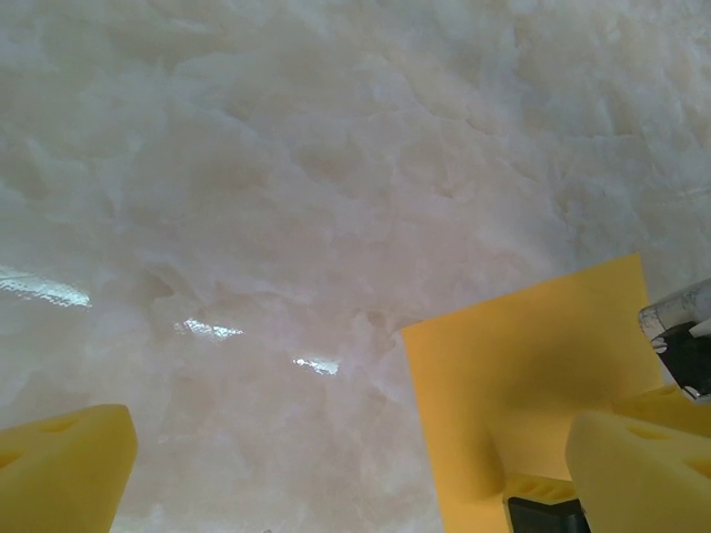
Which is nearest the camera out of the spot at pixel [308, 43] and the spot at pixel [677, 509]?
Options: the spot at pixel [308, 43] | the spot at pixel [677, 509]
Answer: the spot at pixel [677, 509]
What's the spatial distance between the spot at pixel [33, 263] and the spot at pixel [664, 501]?
Options: 0.184 m | 0.334 m
Answer: 0.184 m
Checking: how far is the spot at pixel [677, 509] from the spot at pixel [79, 239]?
Options: 0.285 m | 0.180 m
Answer: 0.180 m
